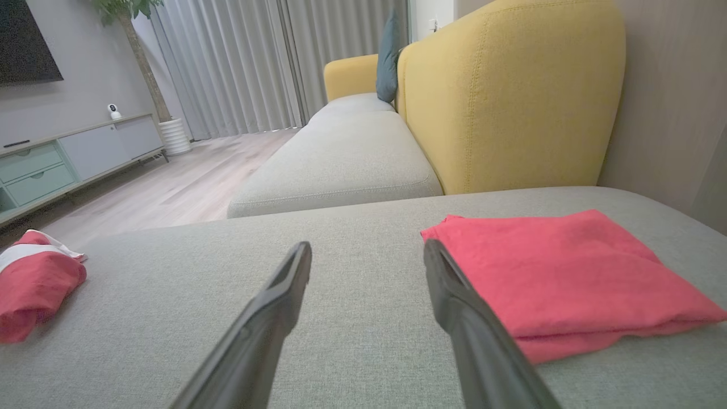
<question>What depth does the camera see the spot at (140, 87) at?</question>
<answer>2.96 m</answer>
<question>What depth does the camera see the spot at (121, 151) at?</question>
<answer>2.34 m</answer>
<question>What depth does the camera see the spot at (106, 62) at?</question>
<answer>2.57 m</answer>
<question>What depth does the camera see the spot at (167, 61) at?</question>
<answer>3.40 m</answer>
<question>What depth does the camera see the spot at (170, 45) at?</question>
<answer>3.31 m</answer>
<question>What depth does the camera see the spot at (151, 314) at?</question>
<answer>0.31 m</answer>
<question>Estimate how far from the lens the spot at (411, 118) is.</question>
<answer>1.25 m</answer>
